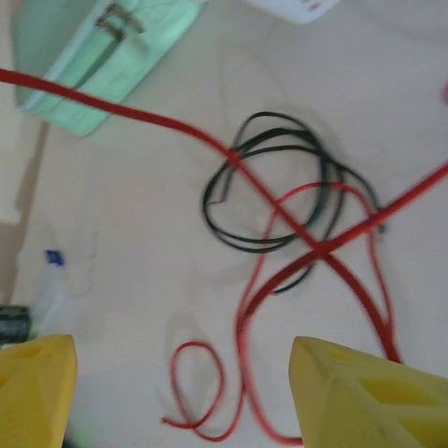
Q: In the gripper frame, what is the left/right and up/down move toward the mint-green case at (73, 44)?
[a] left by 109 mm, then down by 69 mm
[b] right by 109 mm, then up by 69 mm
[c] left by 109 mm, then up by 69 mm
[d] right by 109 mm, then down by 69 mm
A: c
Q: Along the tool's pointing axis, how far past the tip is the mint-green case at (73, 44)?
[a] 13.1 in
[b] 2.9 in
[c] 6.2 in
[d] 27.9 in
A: a
